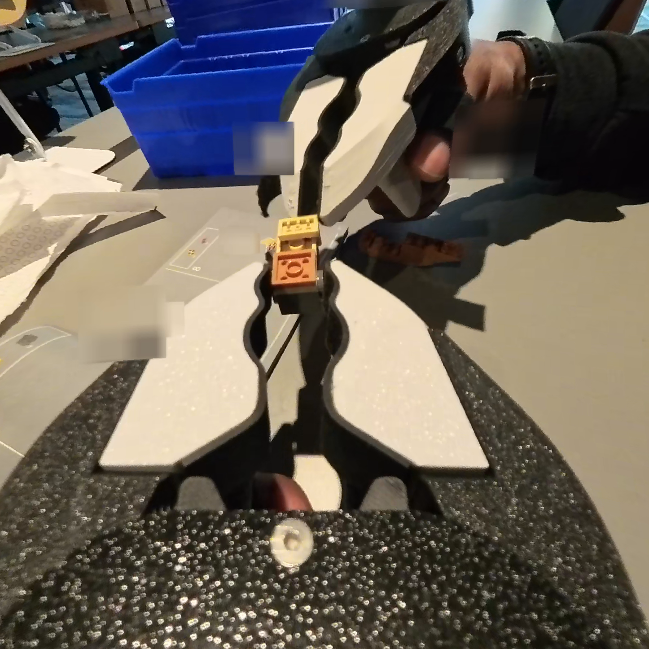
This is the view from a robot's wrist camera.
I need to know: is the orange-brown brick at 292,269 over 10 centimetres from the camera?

Yes.

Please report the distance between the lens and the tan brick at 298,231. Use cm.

13.7

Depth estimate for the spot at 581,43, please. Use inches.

9.8

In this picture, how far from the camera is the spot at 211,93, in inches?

12.3

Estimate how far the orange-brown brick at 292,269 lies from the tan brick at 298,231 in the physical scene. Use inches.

0.7

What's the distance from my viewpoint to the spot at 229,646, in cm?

4.3

